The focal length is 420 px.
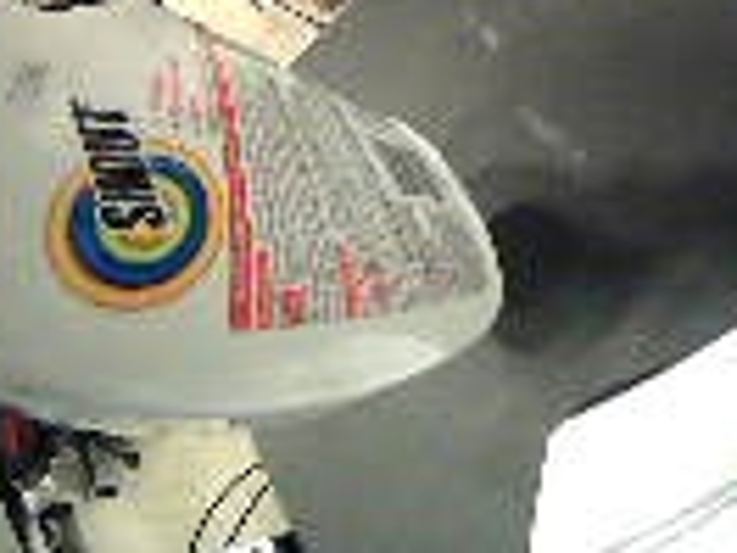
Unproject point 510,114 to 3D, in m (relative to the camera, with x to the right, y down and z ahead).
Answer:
(0.084, -0.090, 0.227)

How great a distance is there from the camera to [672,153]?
17.4 centimetres

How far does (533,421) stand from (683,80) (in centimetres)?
18.9

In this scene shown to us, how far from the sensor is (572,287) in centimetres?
20.4

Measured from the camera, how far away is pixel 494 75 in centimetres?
23.4

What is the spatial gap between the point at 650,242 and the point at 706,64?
10.0cm

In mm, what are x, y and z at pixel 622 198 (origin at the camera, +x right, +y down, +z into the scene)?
(125, -28, 189)

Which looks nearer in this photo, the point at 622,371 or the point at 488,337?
the point at 622,371

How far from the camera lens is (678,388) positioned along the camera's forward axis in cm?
16.3

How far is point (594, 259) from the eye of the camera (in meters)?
0.198

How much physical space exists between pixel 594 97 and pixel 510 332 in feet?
0.439

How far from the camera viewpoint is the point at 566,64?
8.11 inches

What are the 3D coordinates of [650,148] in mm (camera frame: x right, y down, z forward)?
(142, -51, 180)

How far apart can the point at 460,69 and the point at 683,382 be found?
220 millimetres

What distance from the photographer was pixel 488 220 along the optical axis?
0.760ft

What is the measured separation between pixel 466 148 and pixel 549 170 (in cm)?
5.5

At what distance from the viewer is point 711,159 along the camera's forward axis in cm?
16.2

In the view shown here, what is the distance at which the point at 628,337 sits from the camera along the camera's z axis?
0.187 metres

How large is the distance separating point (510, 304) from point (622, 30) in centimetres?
16.7
